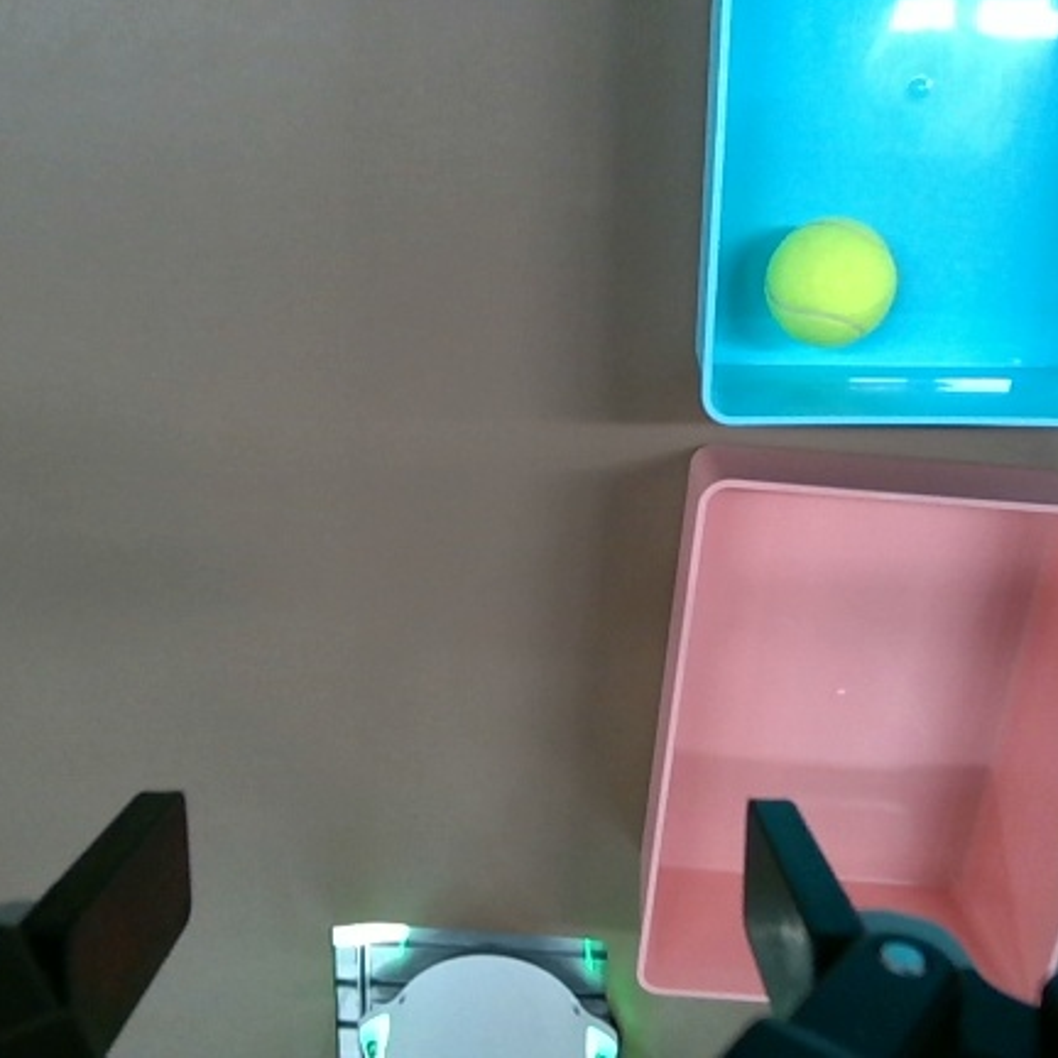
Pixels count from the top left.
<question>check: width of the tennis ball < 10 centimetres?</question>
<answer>yes</answer>
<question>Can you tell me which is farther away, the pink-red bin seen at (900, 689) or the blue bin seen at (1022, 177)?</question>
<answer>pink-red bin</answer>
